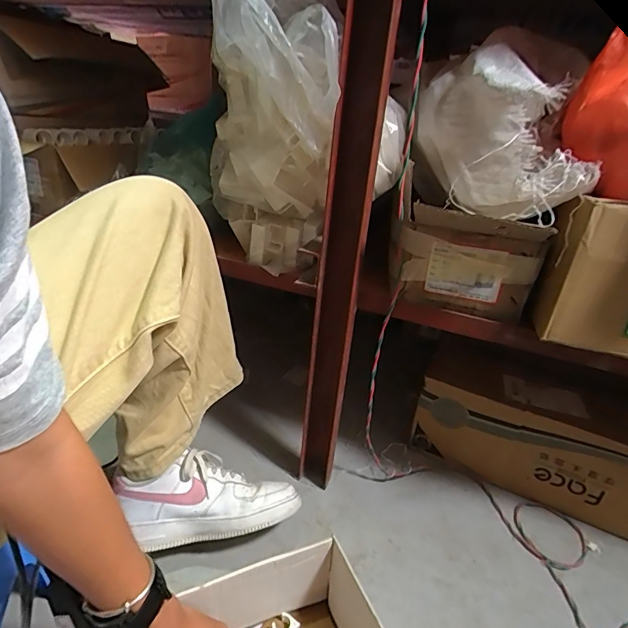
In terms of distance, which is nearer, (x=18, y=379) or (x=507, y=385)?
(x=18, y=379)

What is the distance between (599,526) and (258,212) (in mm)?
747

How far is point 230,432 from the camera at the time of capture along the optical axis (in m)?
0.826

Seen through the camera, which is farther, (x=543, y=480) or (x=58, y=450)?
(x=543, y=480)

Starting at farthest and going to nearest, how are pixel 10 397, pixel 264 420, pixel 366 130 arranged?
pixel 264 420
pixel 366 130
pixel 10 397

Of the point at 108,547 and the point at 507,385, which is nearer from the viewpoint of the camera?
the point at 108,547

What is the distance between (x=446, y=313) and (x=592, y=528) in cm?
47.9

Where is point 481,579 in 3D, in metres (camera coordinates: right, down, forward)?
(0.238, 0.377, 0.597)

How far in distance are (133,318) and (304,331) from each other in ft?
2.798

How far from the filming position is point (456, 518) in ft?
2.235

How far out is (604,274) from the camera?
447mm

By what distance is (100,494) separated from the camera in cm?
31.9

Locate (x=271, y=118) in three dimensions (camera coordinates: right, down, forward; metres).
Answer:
(-0.052, -0.244, 0.525)

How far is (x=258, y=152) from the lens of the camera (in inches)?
22.16

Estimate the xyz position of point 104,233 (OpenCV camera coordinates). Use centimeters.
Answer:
(-20.1, -7.7, 40.3)

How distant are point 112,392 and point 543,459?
65.9cm

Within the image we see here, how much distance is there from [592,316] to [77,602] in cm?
57.5

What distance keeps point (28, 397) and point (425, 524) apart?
0.614 m

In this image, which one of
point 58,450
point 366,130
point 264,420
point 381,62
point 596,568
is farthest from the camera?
point 264,420

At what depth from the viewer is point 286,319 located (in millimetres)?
1290

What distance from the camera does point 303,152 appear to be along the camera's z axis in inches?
21.02

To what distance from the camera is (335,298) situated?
0.720m

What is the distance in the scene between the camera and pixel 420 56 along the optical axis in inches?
17.24
